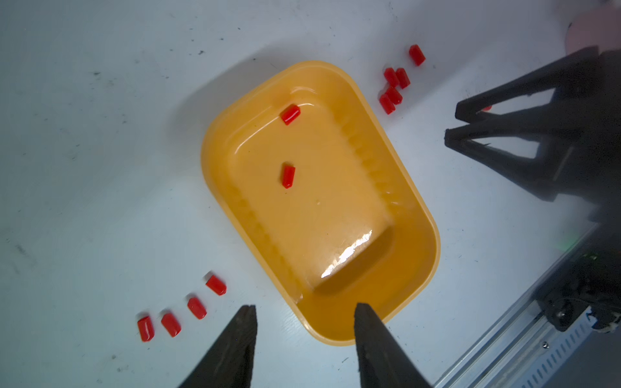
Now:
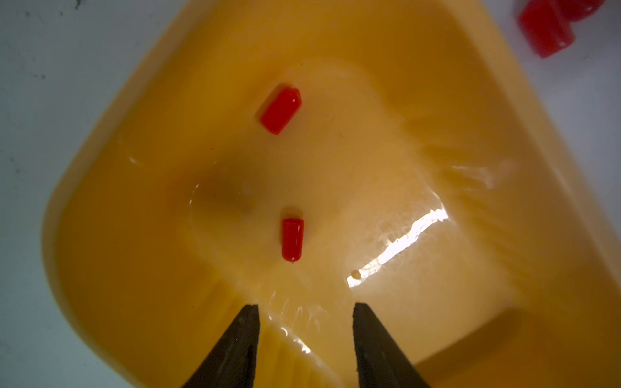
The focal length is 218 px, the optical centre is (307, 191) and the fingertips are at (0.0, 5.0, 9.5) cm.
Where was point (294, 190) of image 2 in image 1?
[291, 153]
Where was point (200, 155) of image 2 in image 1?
[250, 127]
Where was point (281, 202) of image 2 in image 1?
[283, 159]
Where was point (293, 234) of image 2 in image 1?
[289, 174]
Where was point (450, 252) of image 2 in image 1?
[360, 189]
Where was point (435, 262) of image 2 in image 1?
[354, 195]
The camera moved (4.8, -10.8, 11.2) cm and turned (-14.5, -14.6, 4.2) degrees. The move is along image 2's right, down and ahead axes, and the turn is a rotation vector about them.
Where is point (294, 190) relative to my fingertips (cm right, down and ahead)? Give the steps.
In image 1: (291, 153)
Lens distortion: small
Without the rotation = (291, 153) rotated by (14.5, 14.6, -4.2) degrees = (343, 90)
Parallax in y = 90 − 190 = -100 px
Pixels from centre = 90 − 191 = -101 px
Depth = (focal length × move down − pixels from centre × move ahead) ÷ parallax = (218 × (-10.8) − (-101) × 11.2) ÷ (-100) = (-2354.4 − (-1131.2)) ÷ (-100) = -1223.2 ÷ (-100) = 12.2 cm
Right of the camera = (x − centre x) × depth ÷ focal length = (294 − 307) × 12.2 ÷ 218 = -0.7 cm
Down from the camera = (y − centre y) × depth ÷ focal length = (190 − 191) × 12.2 ÷ 218 = -0.1 cm
Offset = (right, down, depth) − fingertips = (-0.7, -0.1, 12.2) − (0.0, 5.0, 9.5) = (-0.7, -5.1, 2.7) cm
If I closed now, would that point be between the fingertips? no
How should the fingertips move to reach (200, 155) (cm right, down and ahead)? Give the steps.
In image 1: (250, 127)
Lens distortion: small
Without the rotation = (250, 127) rotated by (14.5, 14.6, -4.2) degrees = (297, 67)
Parallax in x = 297 − 200 = 97 px
Pixels from centre = 297 − 307 = -10 px
Depth = (focal length × move right − pixels from centre × move ahead) ÷ parallax = (218 × 4.8 − (-10) × 11.2) ÷ 97 = (1046.4 − (-112)) ÷ 97 = 1158.4 ÷ 97 = 11.9 cm
Right of the camera = (x − centre x) × depth ÷ focal length = (200 − 307) × 11.9 ÷ 218 = -5.8 cm
Down from the camera = (y − centre y) × depth ÷ focal length = (155 − 191) × 11.9 ÷ 218 = -2.0 cm
Offset = (right, down, depth) − fingertips = (-5.8, -2.0, 11.9) − (0.0, 5.0, 9.5) = (-5.8, -7.0, 2.4) cm
If I closed now, would that point be between the fingertips? no
